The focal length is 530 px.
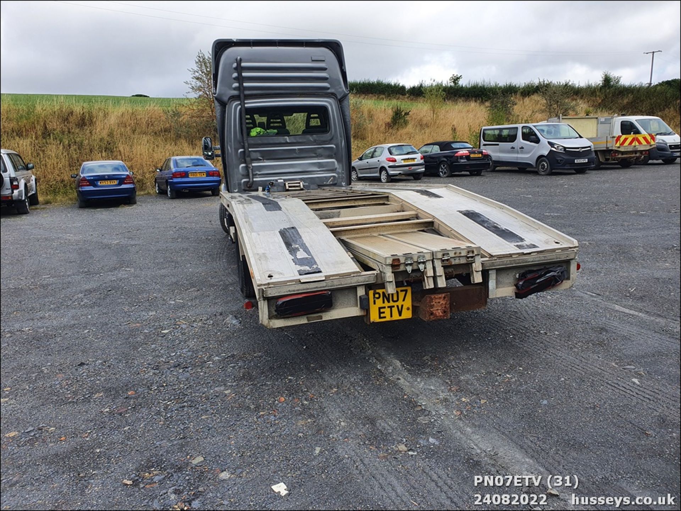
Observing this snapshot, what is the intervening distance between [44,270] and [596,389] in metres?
6.68

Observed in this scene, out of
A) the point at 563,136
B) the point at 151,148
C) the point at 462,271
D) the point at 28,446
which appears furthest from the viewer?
the point at 151,148

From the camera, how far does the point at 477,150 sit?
20.1 metres

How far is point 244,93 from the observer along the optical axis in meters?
7.21

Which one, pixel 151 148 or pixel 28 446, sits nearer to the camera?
pixel 28 446

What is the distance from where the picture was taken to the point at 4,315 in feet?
17.5

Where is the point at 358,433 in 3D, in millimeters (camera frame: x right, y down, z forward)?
(105, 1041, 3092)

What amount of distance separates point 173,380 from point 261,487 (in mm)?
1510

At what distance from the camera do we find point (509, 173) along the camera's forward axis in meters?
20.1

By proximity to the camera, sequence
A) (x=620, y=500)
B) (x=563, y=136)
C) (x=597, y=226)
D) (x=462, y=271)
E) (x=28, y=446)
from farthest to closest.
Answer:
1. (x=563, y=136)
2. (x=597, y=226)
3. (x=462, y=271)
4. (x=28, y=446)
5. (x=620, y=500)

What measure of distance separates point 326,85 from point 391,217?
3.25 m

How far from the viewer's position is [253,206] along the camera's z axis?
17.1 feet

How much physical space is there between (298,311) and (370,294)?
1.76 feet

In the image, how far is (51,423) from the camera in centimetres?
323

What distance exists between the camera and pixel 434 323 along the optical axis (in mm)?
4883

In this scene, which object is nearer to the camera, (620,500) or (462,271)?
(620,500)

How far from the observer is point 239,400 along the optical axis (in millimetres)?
3533

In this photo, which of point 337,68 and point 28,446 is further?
point 337,68

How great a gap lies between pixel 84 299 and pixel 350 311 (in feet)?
11.8

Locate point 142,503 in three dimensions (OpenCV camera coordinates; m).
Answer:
(-0.94, 1.18, 2.52)

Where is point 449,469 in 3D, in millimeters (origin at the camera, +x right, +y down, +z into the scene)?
(561, 1102, 2725)

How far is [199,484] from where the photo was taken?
2660 mm

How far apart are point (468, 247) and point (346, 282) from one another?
0.92 metres
